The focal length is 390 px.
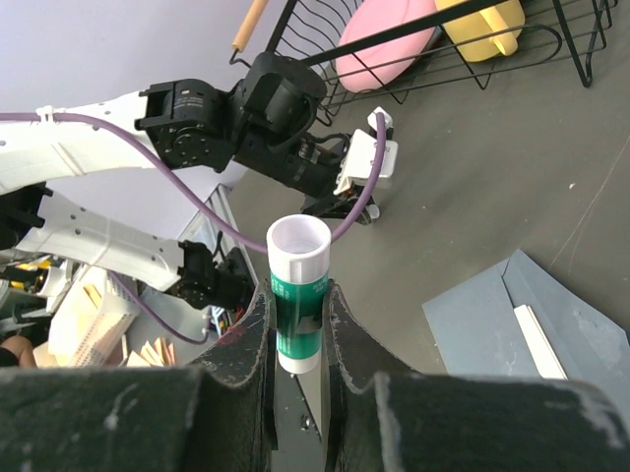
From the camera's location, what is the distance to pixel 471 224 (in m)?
0.436

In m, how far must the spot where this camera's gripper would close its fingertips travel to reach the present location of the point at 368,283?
0.368

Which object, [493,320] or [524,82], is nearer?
[493,320]

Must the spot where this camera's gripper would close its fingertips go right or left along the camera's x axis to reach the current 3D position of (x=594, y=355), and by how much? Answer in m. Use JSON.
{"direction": "right", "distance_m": 0.237}

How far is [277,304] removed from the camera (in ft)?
0.422

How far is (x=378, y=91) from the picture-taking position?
24.13 inches

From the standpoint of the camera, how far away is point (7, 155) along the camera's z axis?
1.165ft

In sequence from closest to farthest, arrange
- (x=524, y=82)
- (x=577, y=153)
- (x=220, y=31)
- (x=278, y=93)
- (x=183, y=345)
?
(x=278, y=93) < (x=577, y=153) < (x=524, y=82) < (x=220, y=31) < (x=183, y=345)

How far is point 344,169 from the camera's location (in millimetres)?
386

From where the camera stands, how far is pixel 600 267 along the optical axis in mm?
338

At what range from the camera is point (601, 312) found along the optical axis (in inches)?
12.87

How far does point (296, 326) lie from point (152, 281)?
51.9cm

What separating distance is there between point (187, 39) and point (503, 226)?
604 millimetres

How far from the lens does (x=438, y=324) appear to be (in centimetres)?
42.3

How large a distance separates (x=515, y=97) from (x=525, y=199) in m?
0.133

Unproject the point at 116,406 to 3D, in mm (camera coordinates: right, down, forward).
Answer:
(-16, 14, 31)

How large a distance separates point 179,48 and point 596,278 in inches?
27.64

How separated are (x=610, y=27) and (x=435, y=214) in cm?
25.9

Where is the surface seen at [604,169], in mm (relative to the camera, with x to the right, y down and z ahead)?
(275, -66, 361)

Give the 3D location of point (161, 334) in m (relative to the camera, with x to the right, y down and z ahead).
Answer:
(-0.334, 0.208, 0.837)

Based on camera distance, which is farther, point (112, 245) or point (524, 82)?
point (112, 245)

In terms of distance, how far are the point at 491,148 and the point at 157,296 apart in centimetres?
78.4

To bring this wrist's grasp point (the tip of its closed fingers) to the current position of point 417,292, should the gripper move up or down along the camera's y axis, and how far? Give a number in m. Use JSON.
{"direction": "down", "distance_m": 0.043}

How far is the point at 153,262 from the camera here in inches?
21.20

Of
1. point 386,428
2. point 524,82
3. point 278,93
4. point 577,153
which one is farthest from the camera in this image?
point 524,82

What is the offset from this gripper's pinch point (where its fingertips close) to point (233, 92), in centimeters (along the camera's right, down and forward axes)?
(-7.7, -16.6, 23.4)
